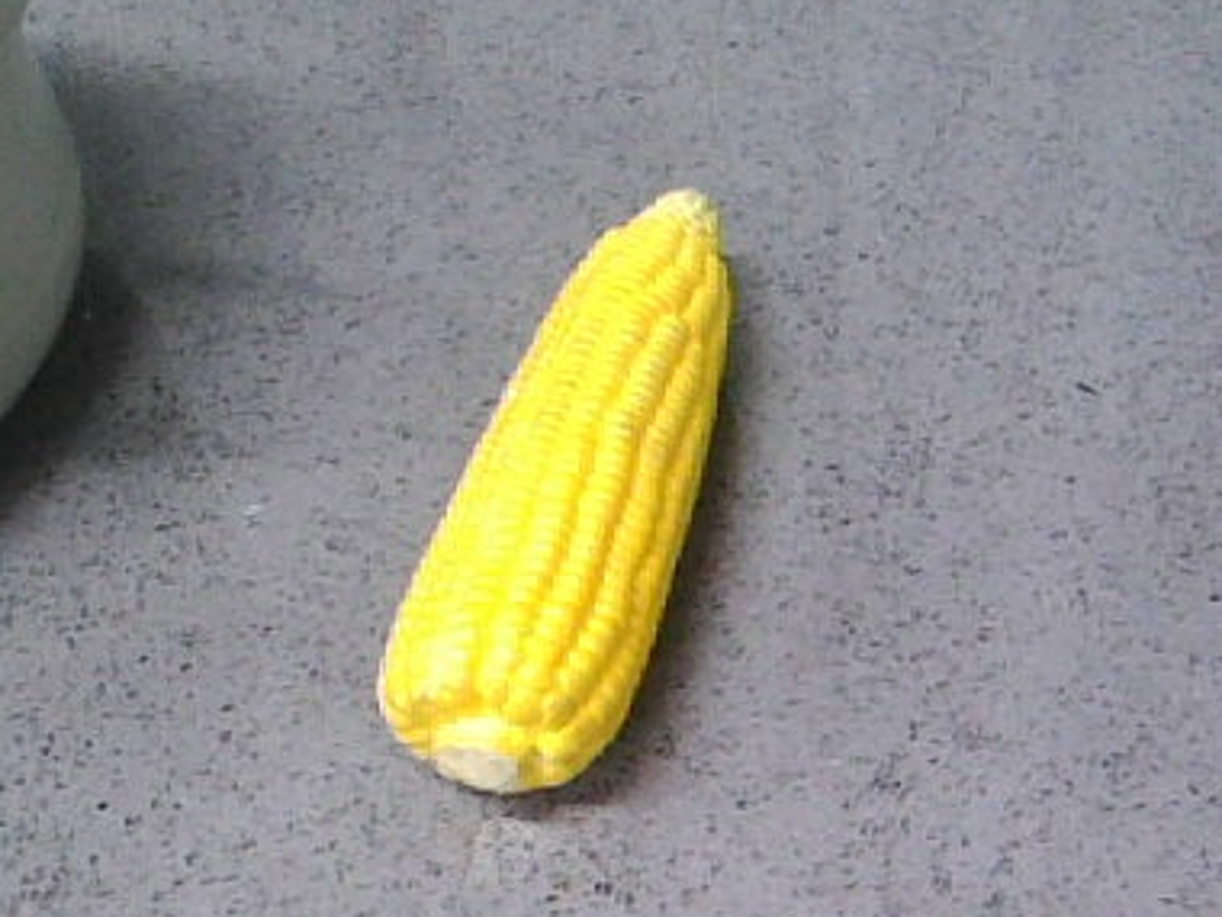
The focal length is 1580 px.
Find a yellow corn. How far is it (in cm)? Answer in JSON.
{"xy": [522, 638], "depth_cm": 30.8}
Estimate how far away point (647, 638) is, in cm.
33.5
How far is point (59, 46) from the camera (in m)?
0.520
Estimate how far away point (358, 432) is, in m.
0.408
